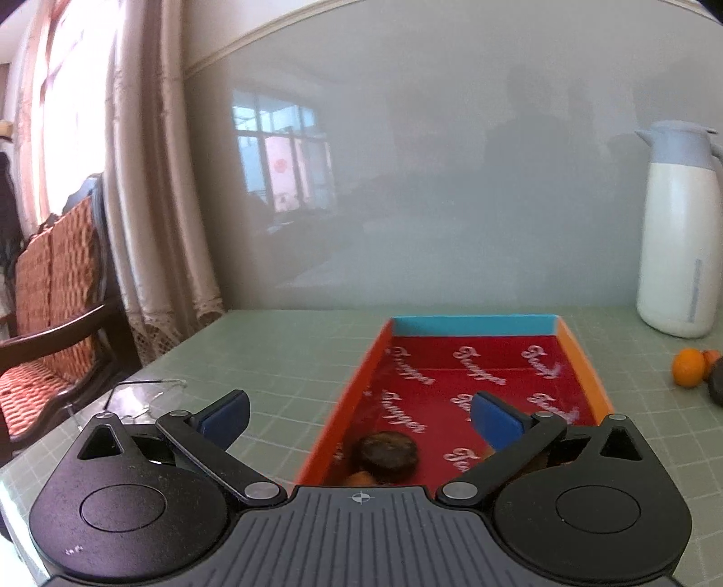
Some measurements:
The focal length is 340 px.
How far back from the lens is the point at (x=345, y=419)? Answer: 20.7 cm
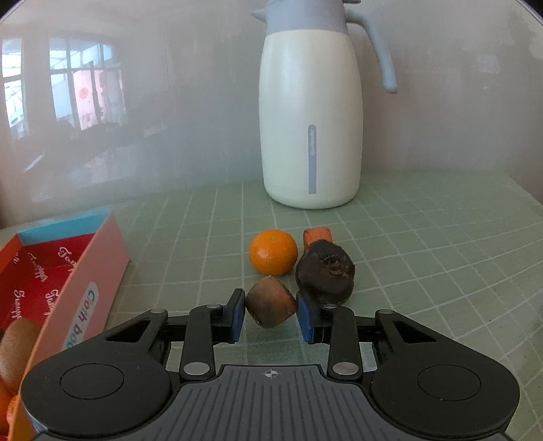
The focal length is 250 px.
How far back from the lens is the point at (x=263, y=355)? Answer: 14.8 cm
